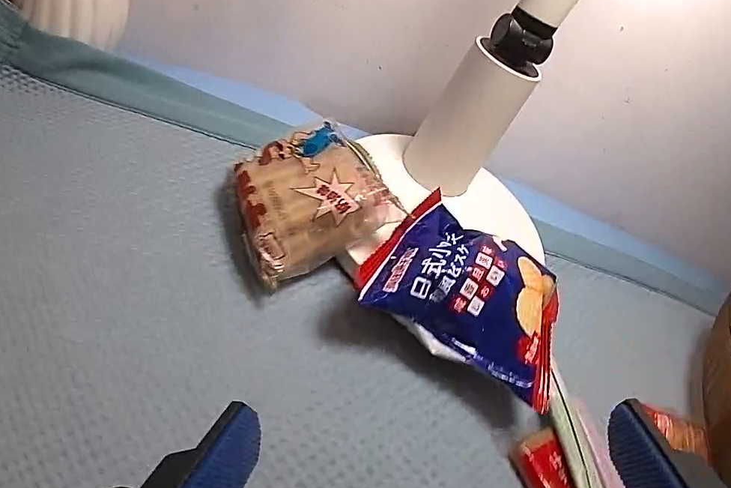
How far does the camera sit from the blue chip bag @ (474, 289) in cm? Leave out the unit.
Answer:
21
